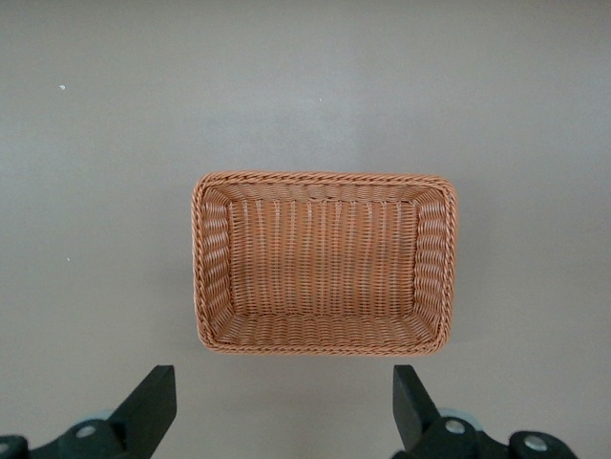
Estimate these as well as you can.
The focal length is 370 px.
The Euclidean distance from the gripper fingertips to the brown basket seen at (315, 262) is 15.0in.
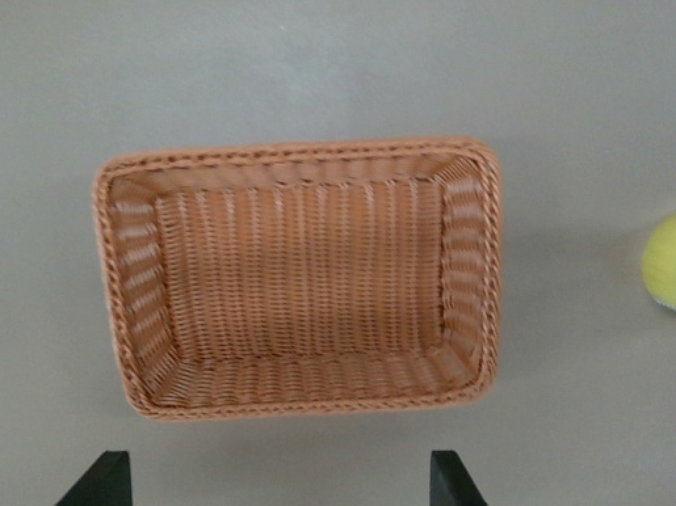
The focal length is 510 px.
The Euclidean distance from the gripper fingertips to the brown basket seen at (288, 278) is 13.4in.
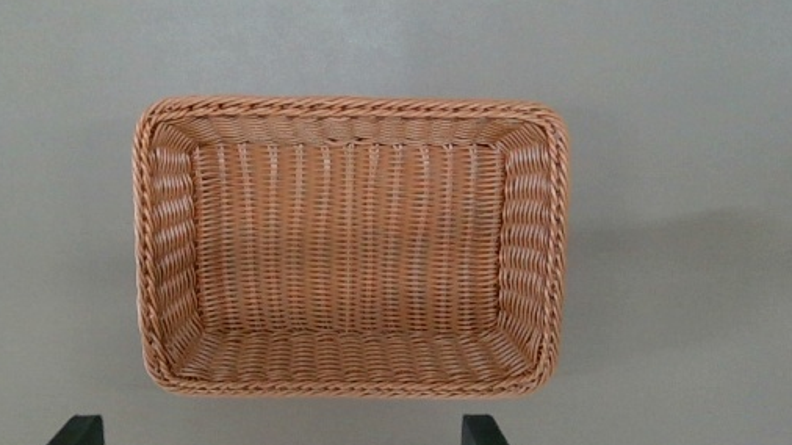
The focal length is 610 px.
The Euclidean distance from the gripper fingertips to the brown basket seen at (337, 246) is 15.0in.
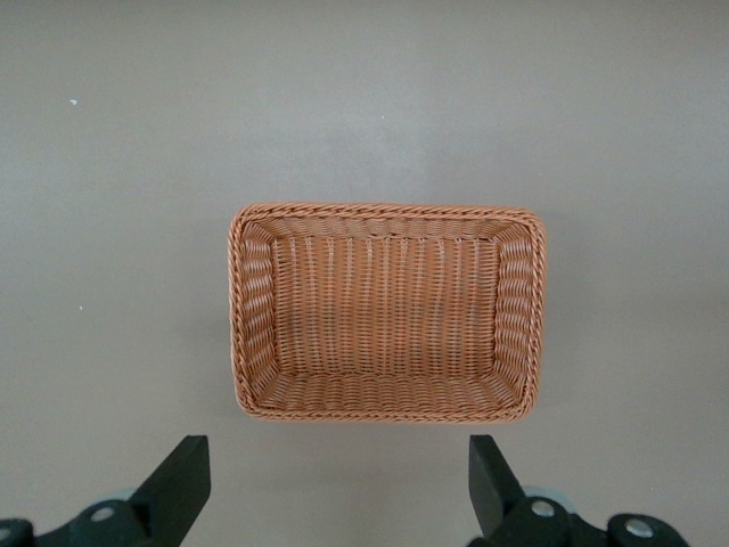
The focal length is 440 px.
The Euclidean distance from the gripper fingertips to the brown basket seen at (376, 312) is 14.9in.
